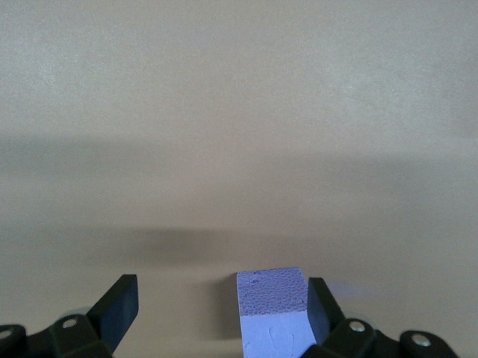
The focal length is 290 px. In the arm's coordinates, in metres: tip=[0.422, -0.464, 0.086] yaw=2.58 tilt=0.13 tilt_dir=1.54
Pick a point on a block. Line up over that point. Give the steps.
Block: at (276, 331)
Going straight down, the gripper lands at: (222, 232)
Offset right in the picture ~ 0.038 m
Offset up in the picture ~ -0.056 m
Picture right, in the arm's axes = (cos(yaw), sin(yaw)) = (cos(2.58), sin(2.58)) = (-0.846, 0.533)
Picture up, in the arm's axes = (-sin(yaw), cos(yaw)) = (-0.533, -0.846)
Move = offset right * picture right + offset up * picture up = 0.038 * (-0.846, 0.533) + (-0.056) * (-0.533, -0.846) = (-0.002, 0.068) m
Target = tip + move = (0.422, -0.464) + (-0.002, 0.068) = (0.420, -0.396) m
Distance to move = sqrt((-0.002)**2 + 0.068**2) = 0.068 m
Lined up before moving (within 0.02 m)? 0.068 >= 0.02, so no
